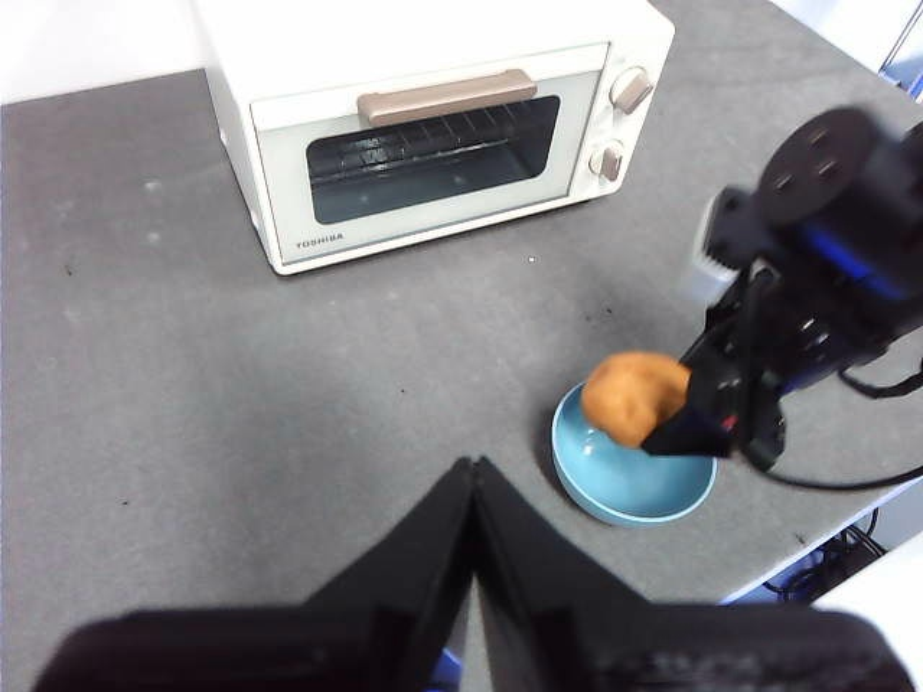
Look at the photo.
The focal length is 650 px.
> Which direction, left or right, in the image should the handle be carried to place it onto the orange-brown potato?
right
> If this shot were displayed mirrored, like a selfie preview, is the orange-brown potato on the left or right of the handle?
left
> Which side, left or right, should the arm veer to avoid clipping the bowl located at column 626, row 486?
left
